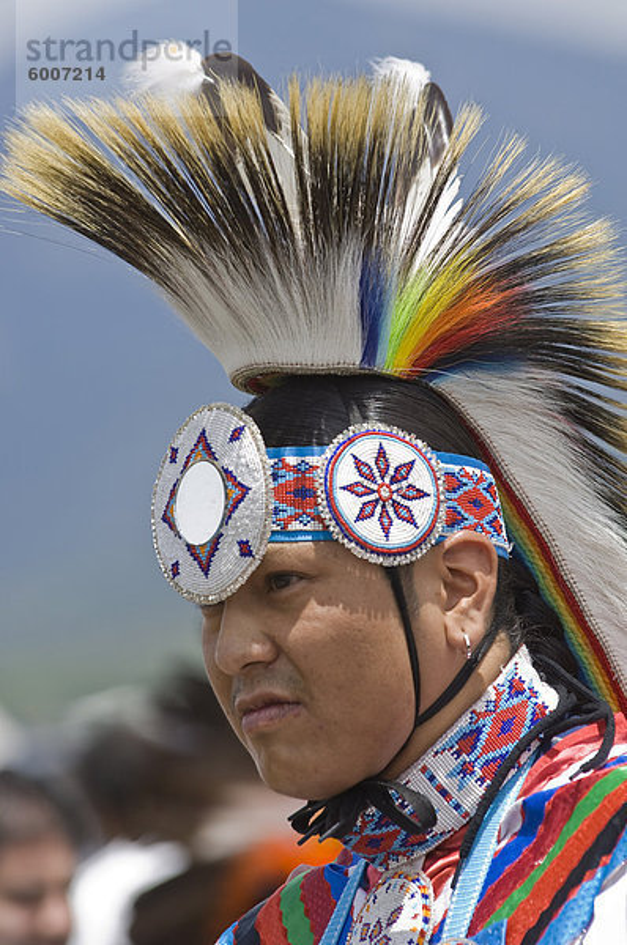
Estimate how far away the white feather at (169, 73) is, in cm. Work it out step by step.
Edges: (123, 76), (205, 76)
True size: about 16.1 cm
Apparent size = 205 - 123 = 82 px
Focal length: about 2680 px
Depth = focal length * true size / apparent size = 2680 * 16.1 / 82 = 526.2 cm
